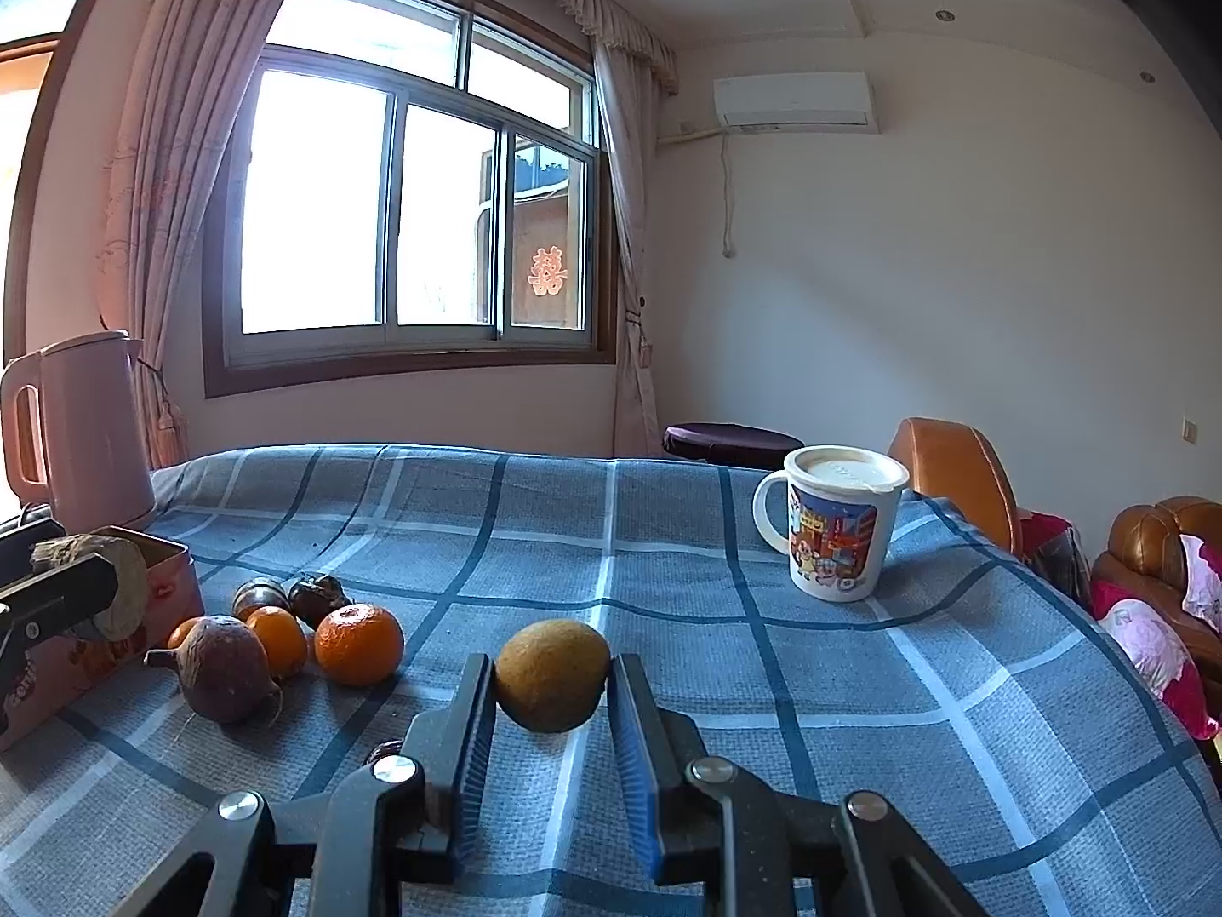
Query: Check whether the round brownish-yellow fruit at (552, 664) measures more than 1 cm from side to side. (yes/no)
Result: Yes
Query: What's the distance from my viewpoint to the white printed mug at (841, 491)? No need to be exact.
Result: Around 31 cm
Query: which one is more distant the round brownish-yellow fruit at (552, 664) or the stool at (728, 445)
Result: The stool
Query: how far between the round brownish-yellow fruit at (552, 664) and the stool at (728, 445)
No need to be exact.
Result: Around 198 cm
